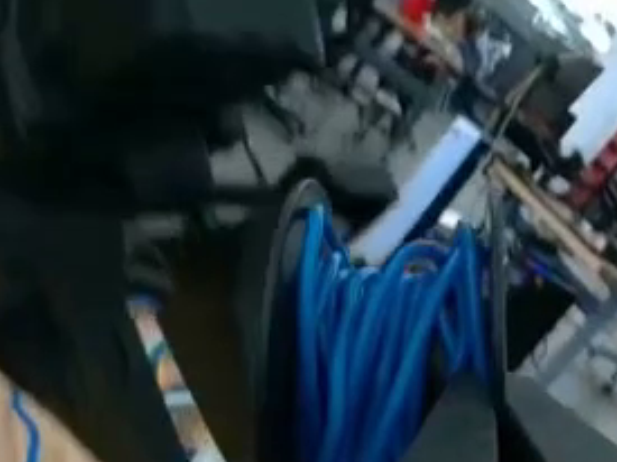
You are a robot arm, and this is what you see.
Kindly provide the distance between the small coil at (375, 337) and point (93, 232).
[a] 4 inches
[b] 2 inches
a
How far is point (553, 382) away from point (88, 335)?
[a] 227 inches
[b] 140 inches
[c] 368 inches
b
So how far away from us is point (93, 232) in this picture?
[a] 26 inches
[b] 7 inches
[c] 14 inches
b
Find out if point (131, 451) is farther than 4 inches from the camera
[a] No
[b] Yes
b
Estimate the camera's range to point (72, 111).
[a] 15 inches
[b] 22 inches
[c] 7 inches
[d] 11 inches
c
What's the depth to the small coil at (375, 337)?
[a] 10 inches
[b] 6 inches
[c] 4 inches
c
